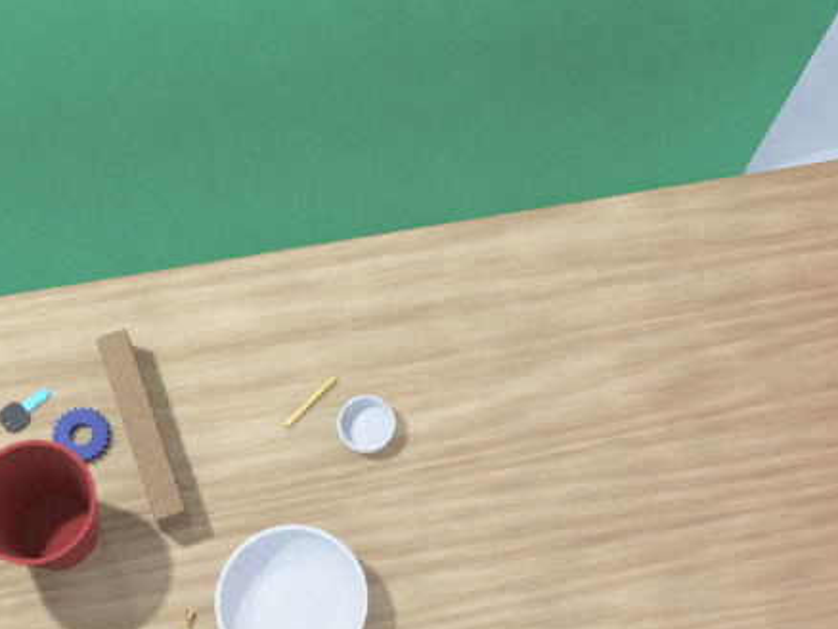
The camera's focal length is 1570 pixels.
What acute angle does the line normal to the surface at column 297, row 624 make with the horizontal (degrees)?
90
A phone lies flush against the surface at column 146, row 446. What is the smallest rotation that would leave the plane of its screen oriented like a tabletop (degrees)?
0
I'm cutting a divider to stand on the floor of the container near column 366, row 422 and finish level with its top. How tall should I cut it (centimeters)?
1.4
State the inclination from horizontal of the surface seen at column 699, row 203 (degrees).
0
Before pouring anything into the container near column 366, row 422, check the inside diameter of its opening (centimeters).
3.5
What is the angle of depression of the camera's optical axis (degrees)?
71
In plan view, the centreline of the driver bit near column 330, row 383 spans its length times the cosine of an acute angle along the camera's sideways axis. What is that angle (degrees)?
47
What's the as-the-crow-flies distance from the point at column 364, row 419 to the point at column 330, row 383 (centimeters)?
3.5
